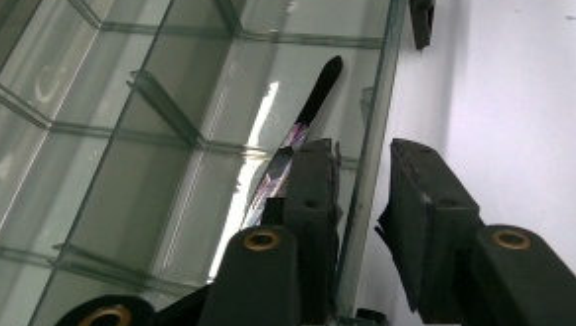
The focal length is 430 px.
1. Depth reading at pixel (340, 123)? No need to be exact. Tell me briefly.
The range from the camera to pixel (340, 123) is 0.15 m.
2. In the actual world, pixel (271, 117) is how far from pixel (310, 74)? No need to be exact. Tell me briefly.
Pixel (271, 117) and pixel (310, 74) sit about 0.02 m from each other.
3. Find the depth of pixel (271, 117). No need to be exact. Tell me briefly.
The distance from the camera to pixel (271, 117) is 0.15 m.
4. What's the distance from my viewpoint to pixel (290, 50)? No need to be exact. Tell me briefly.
Relative to the camera, pixel (290, 50) sits at a depth of 0.16 m.
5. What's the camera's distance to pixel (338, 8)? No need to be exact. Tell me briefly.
Measured from the camera, pixel (338, 8) is 0.17 m away.
